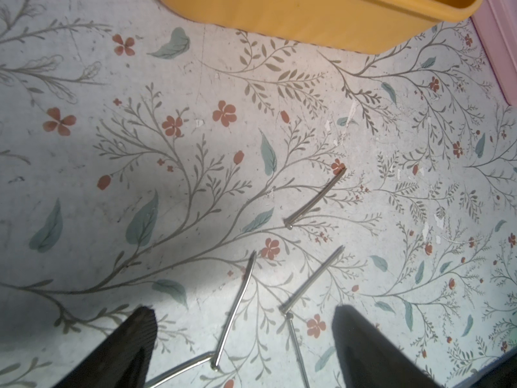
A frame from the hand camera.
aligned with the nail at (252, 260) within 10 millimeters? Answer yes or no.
No
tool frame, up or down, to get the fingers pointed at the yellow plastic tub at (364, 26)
up
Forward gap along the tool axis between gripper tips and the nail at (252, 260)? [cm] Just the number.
5.4
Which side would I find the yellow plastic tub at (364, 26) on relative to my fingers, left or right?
right
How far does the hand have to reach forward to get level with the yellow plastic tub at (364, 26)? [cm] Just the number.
11.9
